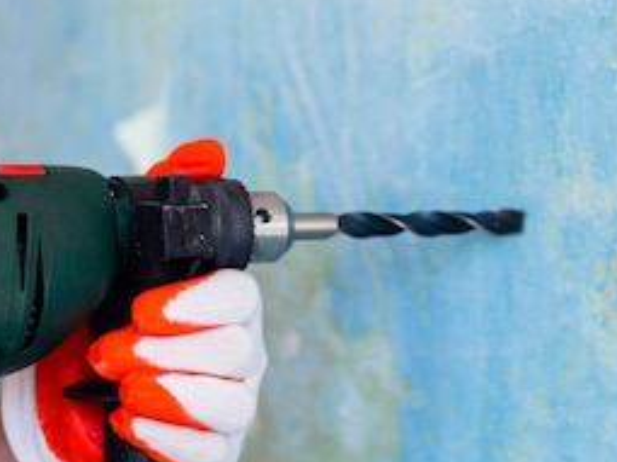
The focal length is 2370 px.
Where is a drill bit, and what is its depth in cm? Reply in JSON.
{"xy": [366, 223], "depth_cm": 109.5}
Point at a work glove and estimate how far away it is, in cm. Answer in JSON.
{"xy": [153, 376], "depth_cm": 107.5}
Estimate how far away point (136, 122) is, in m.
1.241
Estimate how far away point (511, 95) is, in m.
1.096
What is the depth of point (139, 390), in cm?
107.5
